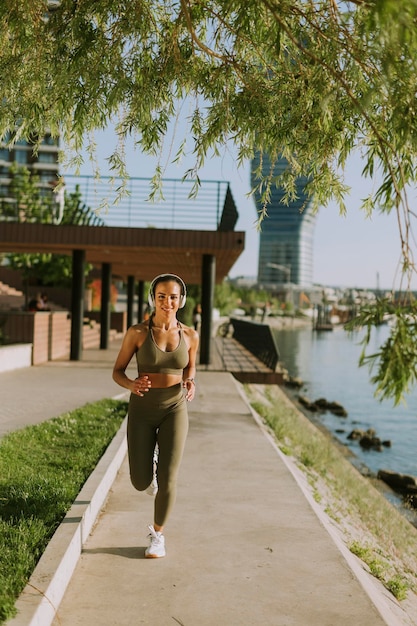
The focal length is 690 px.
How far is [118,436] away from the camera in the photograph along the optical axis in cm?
882

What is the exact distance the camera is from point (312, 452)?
1434 cm

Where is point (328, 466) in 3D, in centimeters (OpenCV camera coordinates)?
(234, 300, 1344)

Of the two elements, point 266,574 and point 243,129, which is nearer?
point 266,574

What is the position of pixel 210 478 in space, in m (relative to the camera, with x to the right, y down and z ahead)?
(0.02, 1.78, 7.41)

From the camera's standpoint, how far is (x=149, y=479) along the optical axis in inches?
187

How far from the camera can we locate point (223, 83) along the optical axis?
5.71 meters

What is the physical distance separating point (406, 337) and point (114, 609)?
2.32 m

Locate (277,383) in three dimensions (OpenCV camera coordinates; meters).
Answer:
(1.79, 1.83, 17.91)

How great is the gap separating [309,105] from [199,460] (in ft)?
15.2

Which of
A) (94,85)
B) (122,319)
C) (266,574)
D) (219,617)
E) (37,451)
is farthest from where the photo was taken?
(122,319)

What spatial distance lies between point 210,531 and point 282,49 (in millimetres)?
3837

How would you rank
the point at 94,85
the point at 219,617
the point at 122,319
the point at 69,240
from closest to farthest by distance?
the point at 219,617 → the point at 94,85 → the point at 69,240 → the point at 122,319

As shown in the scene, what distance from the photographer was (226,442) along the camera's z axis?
31.3 ft

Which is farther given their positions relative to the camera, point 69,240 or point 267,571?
point 69,240

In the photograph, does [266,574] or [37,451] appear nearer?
[266,574]

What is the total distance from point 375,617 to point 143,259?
67.7 feet

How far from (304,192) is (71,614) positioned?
3.72 m

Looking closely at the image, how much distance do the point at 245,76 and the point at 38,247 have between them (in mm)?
15590

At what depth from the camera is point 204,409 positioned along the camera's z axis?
12.6 m

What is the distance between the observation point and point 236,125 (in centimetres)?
559

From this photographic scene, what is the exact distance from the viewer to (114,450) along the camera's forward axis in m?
7.88

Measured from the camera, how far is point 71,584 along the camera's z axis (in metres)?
4.34
